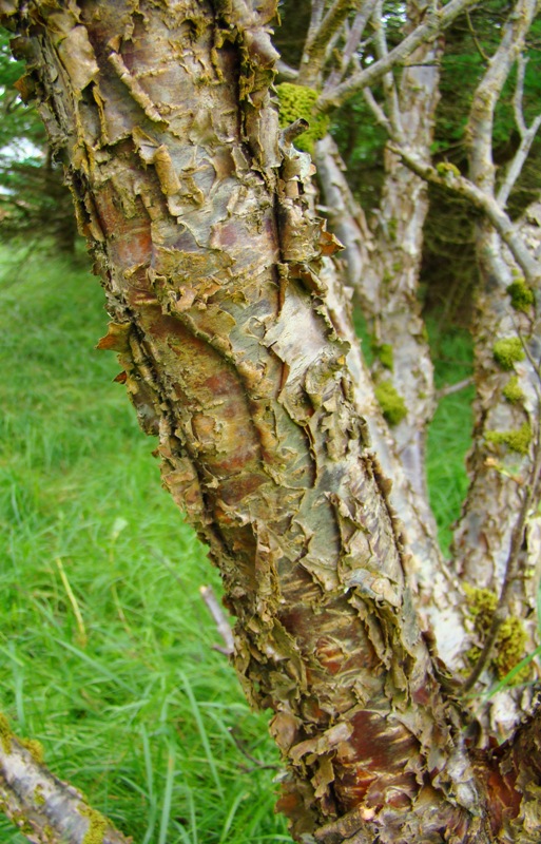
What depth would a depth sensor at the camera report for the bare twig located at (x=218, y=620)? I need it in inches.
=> around 26 inches
